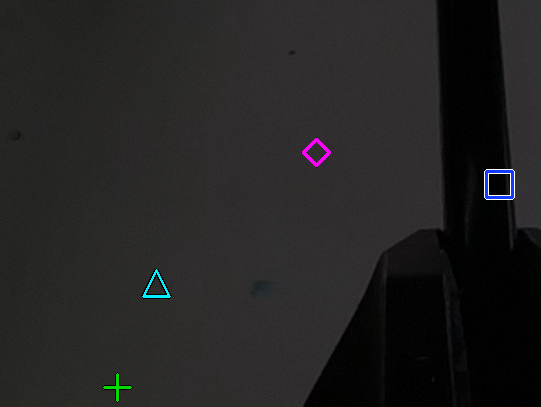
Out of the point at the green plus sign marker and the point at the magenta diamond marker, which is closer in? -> The point at the green plus sign marker is closer.
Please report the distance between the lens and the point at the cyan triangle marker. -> Close to 15.3 cm.
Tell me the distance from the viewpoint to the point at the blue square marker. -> Roughly 9.1 cm.
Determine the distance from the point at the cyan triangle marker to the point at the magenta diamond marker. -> It comes to 4.7 cm.
